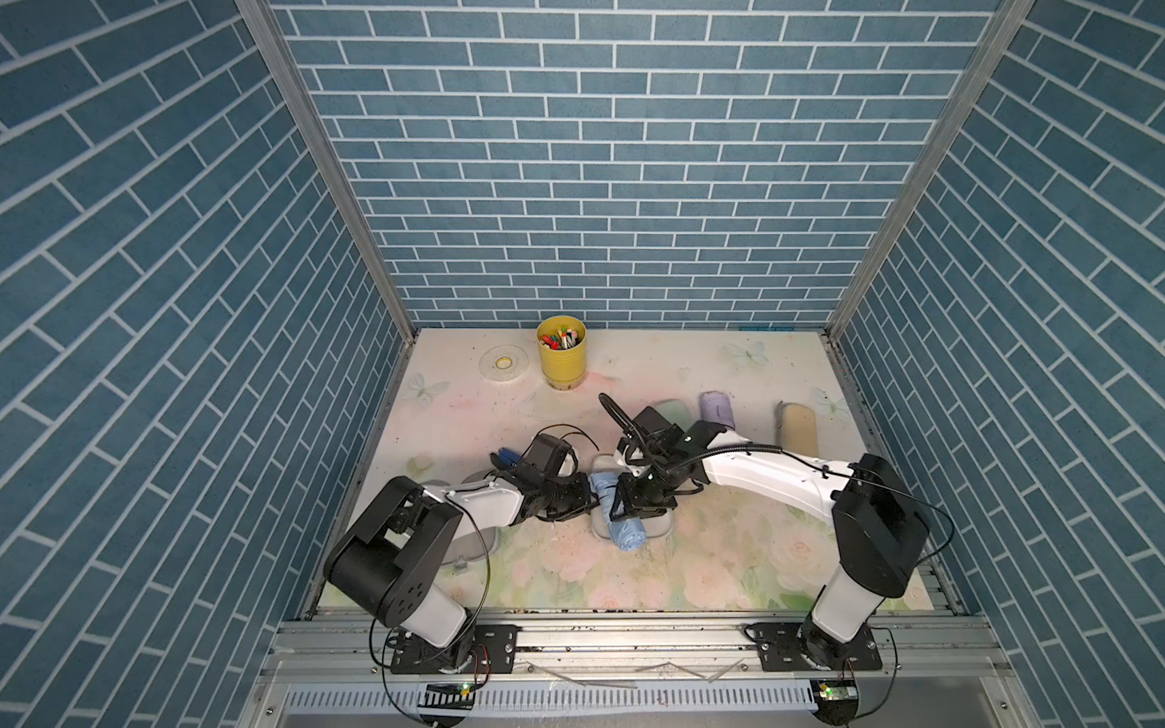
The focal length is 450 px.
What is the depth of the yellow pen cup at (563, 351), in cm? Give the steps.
Edges: (539, 351), (587, 351)
Physical size ≈ 10.6 cm
Apparent size = 587 - 539 = 48 px
Depth = focal length * physical size / apparent size = 450 * 10.6 / 48 = 99.4 cm
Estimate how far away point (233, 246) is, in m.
0.675
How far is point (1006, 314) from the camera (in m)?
0.741
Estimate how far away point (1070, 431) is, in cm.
64.0
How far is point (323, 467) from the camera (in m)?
0.901
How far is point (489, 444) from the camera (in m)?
1.020
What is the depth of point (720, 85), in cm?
80.3
